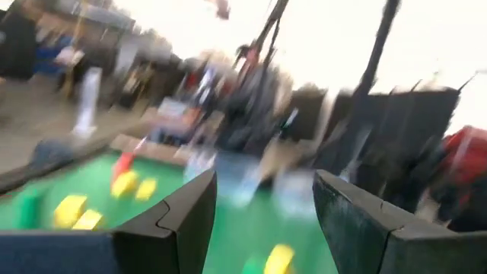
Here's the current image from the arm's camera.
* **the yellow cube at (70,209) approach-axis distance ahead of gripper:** 22.7 cm
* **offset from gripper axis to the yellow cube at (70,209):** 28.8 cm to the left, 18.1 cm down
